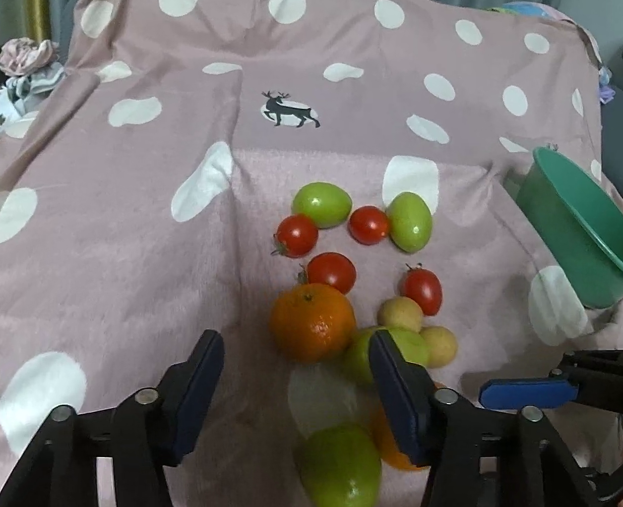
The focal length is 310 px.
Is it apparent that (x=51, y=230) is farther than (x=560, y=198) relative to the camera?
No

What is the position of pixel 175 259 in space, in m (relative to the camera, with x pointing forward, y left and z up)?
(0.176, 0.083, -0.004)

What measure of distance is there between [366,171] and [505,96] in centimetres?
52.3

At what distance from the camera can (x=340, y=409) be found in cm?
15.0

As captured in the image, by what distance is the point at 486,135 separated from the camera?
444 mm

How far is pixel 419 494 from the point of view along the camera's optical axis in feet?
0.40

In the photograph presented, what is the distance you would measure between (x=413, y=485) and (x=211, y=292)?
0.493 feet

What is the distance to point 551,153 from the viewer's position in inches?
11.36

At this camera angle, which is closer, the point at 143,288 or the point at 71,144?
the point at 143,288

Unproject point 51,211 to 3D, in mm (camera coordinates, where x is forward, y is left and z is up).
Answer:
(188, 213, 35)

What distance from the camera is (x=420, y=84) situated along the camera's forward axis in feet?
1.60

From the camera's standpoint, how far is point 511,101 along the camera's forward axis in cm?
51.1

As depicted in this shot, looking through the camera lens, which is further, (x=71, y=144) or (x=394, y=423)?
(x=71, y=144)

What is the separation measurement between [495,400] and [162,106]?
414 millimetres

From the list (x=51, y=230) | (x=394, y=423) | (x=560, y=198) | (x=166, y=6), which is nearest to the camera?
(x=394, y=423)

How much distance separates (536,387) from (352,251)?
0.506 feet

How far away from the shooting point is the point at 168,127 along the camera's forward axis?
11.12 inches

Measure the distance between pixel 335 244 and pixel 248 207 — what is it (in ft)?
0.23

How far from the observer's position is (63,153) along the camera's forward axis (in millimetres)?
230

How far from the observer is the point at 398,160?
10.48 inches

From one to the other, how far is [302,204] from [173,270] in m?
0.10

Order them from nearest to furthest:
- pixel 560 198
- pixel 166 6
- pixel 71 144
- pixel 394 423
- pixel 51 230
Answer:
pixel 394 423
pixel 51 230
pixel 560 198
pixel 71 144
pixel 166 6

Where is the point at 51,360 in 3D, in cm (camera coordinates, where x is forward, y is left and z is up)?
(12.4, 14.9, -6.2)
